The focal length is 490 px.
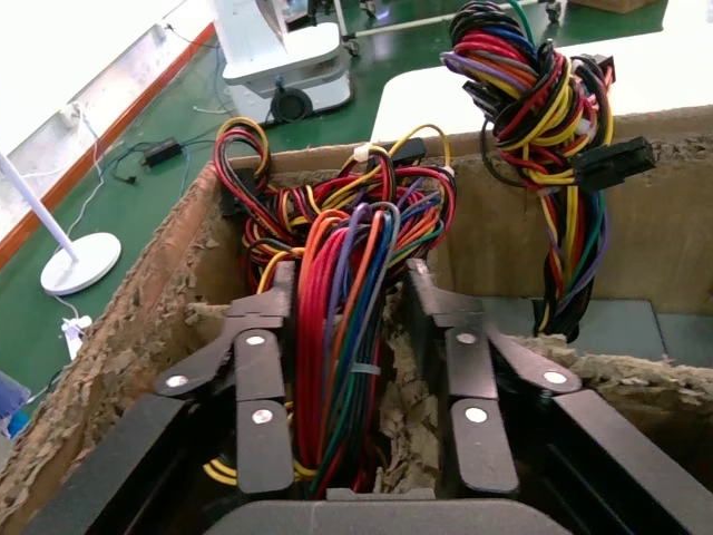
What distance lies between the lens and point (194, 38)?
3.887 meters

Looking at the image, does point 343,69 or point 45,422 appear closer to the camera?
point 45,422

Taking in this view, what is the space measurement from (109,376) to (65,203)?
110.50 inches

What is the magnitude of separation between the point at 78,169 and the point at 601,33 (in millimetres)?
2795

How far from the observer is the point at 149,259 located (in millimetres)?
187

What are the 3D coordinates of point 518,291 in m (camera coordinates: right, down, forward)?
(0.077, 0.012, 0.238)

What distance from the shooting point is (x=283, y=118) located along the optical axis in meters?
2.453

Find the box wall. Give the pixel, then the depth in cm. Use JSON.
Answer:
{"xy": [689, 212], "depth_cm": 20.0}

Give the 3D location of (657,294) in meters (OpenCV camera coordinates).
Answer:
(0.134, 0.012, 0.227)

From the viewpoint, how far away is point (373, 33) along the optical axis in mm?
2945

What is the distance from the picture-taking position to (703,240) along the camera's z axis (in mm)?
206

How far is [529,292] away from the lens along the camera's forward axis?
23.7cm

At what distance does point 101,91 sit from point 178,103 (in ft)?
1.527

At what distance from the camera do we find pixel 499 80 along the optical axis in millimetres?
161

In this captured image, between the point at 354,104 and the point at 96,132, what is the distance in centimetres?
161.0

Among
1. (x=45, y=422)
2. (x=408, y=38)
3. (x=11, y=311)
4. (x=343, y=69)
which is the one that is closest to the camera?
(x=45, y=422)

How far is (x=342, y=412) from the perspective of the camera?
151mm

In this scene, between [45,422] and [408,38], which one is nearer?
[45,422]
